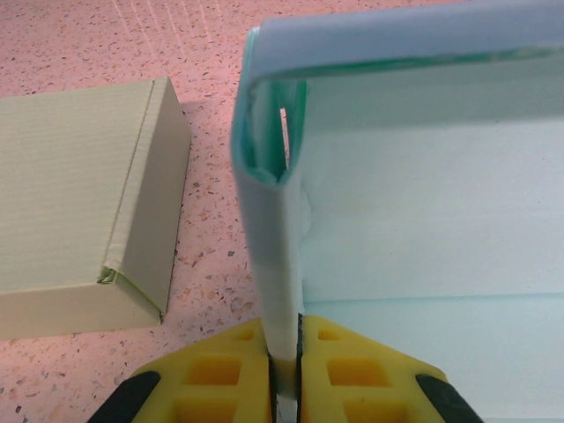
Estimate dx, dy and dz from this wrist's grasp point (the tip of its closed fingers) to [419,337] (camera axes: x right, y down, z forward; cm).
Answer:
(4.8, 1.1, 2.9)

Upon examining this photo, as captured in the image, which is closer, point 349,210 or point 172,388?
point 172,388

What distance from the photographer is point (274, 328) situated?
2.47 inches

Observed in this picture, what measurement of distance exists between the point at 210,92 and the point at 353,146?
0.507 feet

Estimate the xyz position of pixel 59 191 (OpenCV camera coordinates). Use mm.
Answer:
(-82, -7, 125)

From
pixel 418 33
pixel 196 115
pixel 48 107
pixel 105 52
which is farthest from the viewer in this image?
pixel 105 52

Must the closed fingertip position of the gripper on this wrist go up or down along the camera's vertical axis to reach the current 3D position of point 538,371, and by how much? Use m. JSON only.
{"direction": "down", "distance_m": 0.018}

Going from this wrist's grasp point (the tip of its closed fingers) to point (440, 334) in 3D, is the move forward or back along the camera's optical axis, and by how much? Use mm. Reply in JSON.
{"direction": "forward", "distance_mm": 29}

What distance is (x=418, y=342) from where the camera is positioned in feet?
0.40

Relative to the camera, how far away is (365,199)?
10.0 centimetres

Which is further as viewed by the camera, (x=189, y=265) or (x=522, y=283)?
(x=189, y=265)

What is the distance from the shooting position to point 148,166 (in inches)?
5.11

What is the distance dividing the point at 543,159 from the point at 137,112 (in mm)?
145

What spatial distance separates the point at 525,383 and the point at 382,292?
0.05m

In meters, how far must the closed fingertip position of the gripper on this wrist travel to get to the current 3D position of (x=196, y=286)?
0.06

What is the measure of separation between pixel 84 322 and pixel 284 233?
0.11m

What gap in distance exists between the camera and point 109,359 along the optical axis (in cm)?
12.7

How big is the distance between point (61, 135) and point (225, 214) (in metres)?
0.08

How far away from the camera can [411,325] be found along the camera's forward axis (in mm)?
125

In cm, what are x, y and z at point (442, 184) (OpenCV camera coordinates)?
(4.5, -0.7, 9.5)

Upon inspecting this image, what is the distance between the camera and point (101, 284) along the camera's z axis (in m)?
0.10

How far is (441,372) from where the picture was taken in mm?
63

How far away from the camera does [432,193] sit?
97mm

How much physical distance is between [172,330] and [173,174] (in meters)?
0.07

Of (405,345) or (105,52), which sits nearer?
(405,345)

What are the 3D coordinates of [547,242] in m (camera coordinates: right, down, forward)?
(0.086, 0.010, 0.110)

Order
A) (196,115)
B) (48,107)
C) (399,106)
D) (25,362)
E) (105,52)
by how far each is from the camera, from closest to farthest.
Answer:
(399,106) → (25,362) → (48,107) → (196,115) → (105,52)
